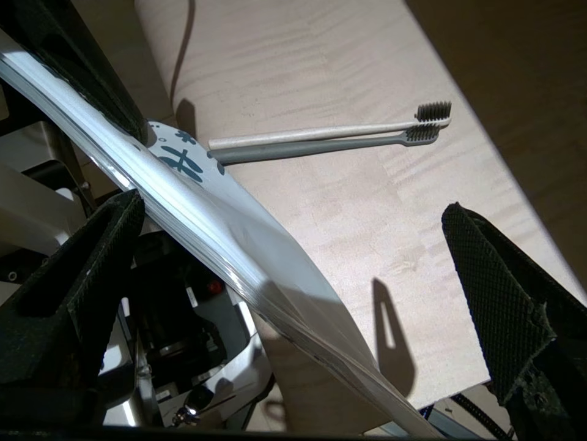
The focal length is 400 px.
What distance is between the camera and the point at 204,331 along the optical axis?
2.669 ft

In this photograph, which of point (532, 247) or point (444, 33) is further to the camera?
point (444, 33)

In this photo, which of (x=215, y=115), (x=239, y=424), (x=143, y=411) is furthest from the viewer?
(x=239, y=424)

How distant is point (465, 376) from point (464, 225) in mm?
195

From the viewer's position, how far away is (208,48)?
33.0 centimetres

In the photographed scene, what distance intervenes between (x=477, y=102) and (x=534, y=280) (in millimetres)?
255

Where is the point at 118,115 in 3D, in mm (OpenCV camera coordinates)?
(-72, -43, 158)

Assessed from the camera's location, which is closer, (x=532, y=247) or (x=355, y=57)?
(x=532, y=247)

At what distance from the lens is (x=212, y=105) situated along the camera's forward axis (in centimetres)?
31.7

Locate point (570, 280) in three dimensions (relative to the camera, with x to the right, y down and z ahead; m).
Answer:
(0.183, 0.040, 0.276)

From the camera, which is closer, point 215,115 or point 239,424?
point 215,115

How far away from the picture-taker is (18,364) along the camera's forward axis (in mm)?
61

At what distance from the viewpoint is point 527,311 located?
84mm

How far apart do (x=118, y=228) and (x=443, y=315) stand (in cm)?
23.5

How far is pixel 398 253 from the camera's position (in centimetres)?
28.4

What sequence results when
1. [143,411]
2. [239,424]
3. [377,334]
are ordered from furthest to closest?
[239,424]
[143,411]
[377,334]

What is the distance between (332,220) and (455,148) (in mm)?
104

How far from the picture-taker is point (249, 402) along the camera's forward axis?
75.9 centimetres

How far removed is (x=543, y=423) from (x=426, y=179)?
23.2cm

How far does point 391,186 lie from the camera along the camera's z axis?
0.295m

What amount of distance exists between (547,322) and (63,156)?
0.473 meters

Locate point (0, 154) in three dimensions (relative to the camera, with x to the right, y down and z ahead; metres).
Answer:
(-0.325, -0.073, 0.412)

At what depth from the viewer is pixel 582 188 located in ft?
0.954
